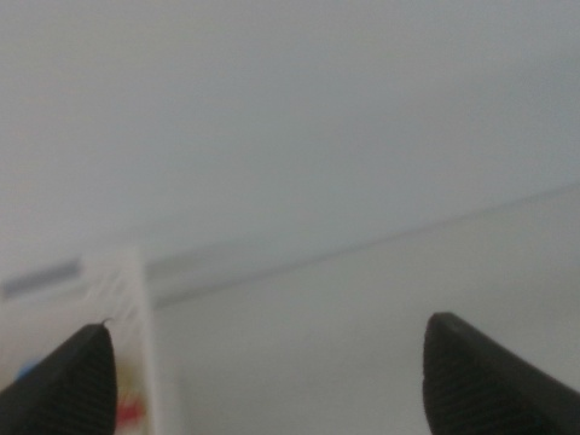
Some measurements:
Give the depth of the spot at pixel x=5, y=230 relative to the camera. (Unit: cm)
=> roughly 53.1 cm
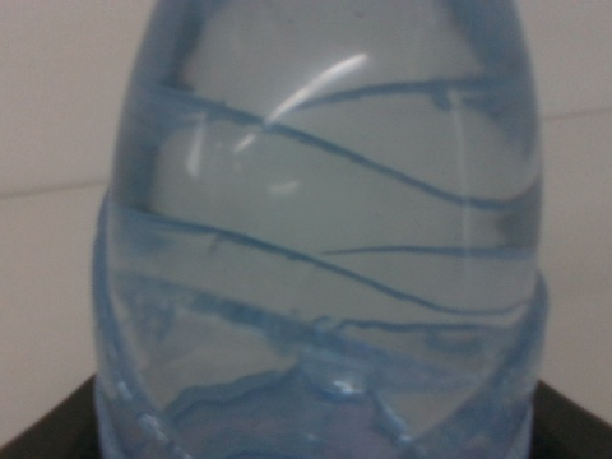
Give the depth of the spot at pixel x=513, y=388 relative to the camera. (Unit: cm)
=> roughly 9.4 cm
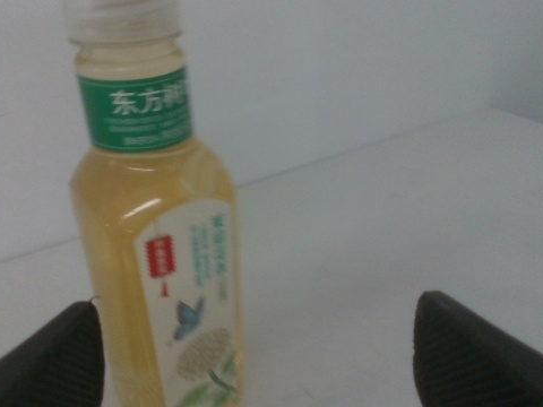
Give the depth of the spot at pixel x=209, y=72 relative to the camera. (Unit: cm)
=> roughly 41.1 cm
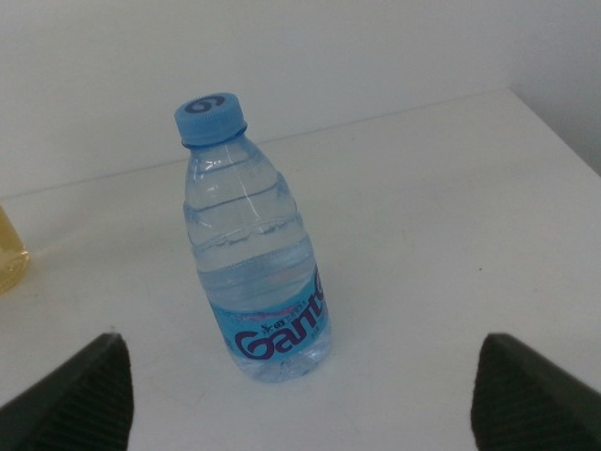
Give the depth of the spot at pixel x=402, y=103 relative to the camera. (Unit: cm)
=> roughly 63.4 cm
